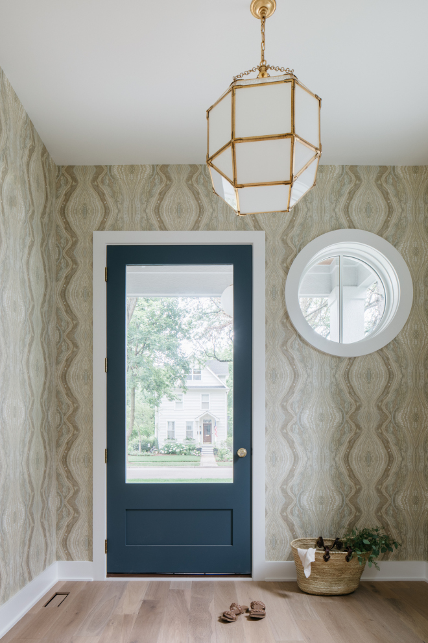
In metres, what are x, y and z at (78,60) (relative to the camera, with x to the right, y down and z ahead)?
(-0.61, -1.18, 2.17)

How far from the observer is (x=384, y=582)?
2936 mm

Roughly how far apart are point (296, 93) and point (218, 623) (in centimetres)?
243

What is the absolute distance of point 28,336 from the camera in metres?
2.65

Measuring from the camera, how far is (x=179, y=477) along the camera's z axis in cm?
303

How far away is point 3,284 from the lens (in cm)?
235

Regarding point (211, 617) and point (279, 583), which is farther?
point (279, 583)

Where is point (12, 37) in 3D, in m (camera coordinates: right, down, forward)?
(-0.85, -1.20, 2.01)

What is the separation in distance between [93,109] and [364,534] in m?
2.86

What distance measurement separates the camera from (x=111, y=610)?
8.40 feet

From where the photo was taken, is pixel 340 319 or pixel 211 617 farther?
pixel 340 319

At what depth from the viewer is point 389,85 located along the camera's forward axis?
2338mm

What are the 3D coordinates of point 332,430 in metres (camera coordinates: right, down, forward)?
(0.76, 0.69, 3.04)

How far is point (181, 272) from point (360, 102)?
56.1 inches

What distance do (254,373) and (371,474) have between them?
97 centimetres

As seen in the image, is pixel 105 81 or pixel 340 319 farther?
pixel 340 319

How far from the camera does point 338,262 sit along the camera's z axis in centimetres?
326

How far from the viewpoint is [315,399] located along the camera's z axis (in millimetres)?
3055

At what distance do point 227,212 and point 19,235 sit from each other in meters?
1.30

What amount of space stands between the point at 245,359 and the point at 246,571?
1.32m

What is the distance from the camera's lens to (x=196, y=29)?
196 centimetres
